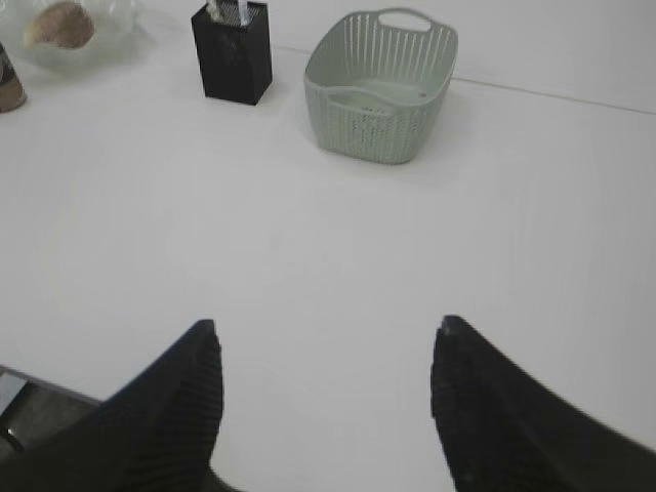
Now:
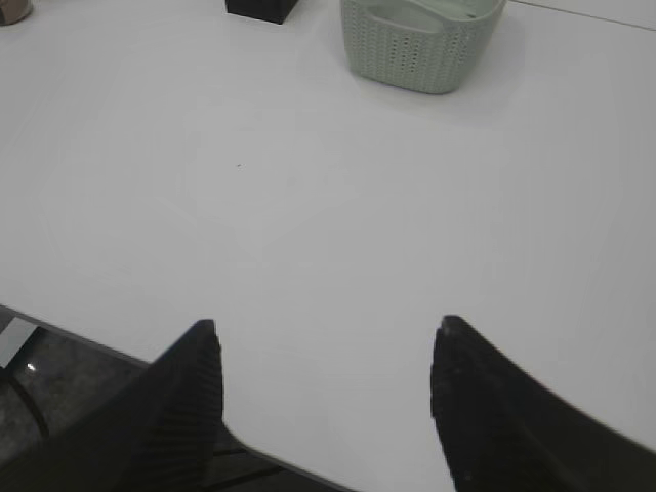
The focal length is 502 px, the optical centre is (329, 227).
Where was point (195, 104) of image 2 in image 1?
[179, 180]
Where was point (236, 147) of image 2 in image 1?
[216, 218]
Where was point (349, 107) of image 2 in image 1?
[317, 178]
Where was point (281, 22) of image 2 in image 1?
[255, 103]
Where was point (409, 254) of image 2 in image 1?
[374, 309]
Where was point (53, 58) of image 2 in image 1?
[48, 143]
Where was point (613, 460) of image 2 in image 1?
on the gripper
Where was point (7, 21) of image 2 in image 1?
[5, 108]
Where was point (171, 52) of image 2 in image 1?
[157, 134]
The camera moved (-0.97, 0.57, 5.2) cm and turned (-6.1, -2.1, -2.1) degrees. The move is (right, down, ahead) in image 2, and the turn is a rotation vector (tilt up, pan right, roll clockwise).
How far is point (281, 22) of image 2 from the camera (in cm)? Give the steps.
Same point in image 1: (255, 103)
Lens distortion: small
Without the rotation = (255, 103) rotated by (6.1, 2.1, 2.1) degrees = (277, 43)
Disparity in y = 43 - 22 = 21 px
Pixels from centre = 43 - 227 = -184 px
Depth = (focal length × move down - pixels from centre × move ahead) / disparity = (502 × 0.57 - (-184) × 5.2) / 21 = (286.14 - (-956.8)) / 21 = 1242.94 / 21 = 59.2 cm
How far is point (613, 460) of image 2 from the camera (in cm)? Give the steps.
Same point in image 1: it moves with the camera, so can't triangulate
Depth by eye ≈ 6.5 cm
